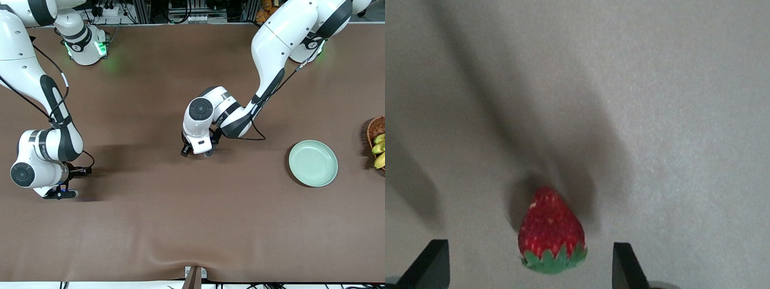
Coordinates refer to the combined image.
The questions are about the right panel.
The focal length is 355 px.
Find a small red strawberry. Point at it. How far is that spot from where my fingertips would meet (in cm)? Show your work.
Where the fingertips would meet: at (530, 268), depth: about 16.4 cm
Small red strawberry: at (551, 230), depth: about 14.8 cm
Ahead = object depth - fingertip depth = 14.8 - 16.4 = -1.6 cm
Right of the fingertips: about 1.0 cm
Down from the fingertips: about -2.2 cm
Straight-line distance = sqrt(ahead^2 + right^2 + down^2) = sqrt((-1.6)^2 + 1.0^2 + (-2.2)^2) = 2.9 cm
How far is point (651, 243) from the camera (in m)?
0.176
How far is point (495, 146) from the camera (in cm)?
16.1
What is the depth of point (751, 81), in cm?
15.4
